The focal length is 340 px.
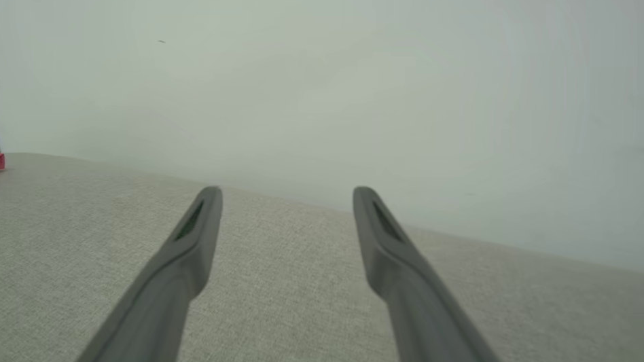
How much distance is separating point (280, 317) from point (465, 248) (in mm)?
187

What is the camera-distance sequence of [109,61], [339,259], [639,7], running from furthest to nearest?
[109,61], [639,7], [339,259]

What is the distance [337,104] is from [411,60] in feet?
0.366

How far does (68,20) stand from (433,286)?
0.762 m

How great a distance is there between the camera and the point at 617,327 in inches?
9.08

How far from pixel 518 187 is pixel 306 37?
1.125ft

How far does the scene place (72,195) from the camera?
0.337 m

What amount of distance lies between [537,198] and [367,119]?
0.240 meters

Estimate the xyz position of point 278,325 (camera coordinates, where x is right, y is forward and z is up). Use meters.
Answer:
(-0.027, 0.202, -0.089)

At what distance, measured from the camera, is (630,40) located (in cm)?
36.7

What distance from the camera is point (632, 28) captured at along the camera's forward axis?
363 millimetres

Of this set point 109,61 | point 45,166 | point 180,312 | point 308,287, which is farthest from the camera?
point 109,61

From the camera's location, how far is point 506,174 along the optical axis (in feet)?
1.482

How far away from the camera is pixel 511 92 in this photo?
416 millimetres

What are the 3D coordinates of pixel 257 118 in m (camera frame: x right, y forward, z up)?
(-0.104, 0.520, 0.100)

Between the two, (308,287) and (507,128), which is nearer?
(308,287)

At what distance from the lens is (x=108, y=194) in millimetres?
347

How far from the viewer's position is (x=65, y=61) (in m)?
0.593

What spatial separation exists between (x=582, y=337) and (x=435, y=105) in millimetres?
298

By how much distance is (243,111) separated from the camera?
1.715 ft

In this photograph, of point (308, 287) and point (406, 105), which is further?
point (406, 105)

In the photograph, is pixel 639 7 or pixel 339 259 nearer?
pixel 339 259

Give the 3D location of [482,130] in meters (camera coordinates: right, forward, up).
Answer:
(0.201, 0.439, 0.065)
